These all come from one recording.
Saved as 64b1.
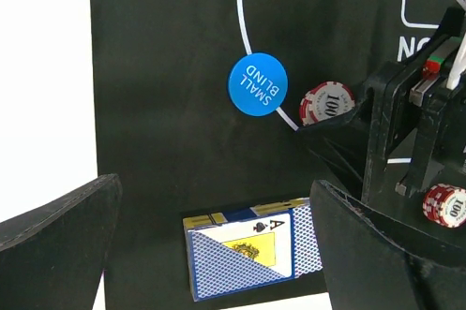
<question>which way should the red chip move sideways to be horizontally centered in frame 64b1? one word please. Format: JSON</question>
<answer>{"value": "left"}</answer>
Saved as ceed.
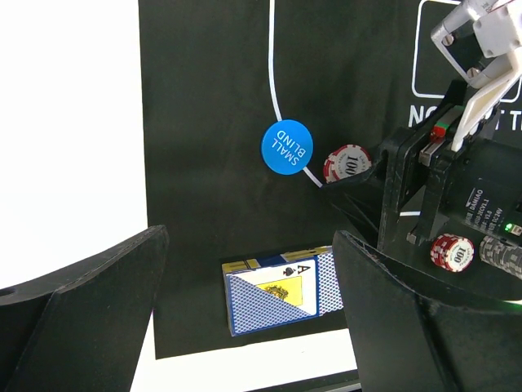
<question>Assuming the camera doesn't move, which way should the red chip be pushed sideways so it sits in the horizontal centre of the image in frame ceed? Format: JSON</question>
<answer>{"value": "left"}</answer>
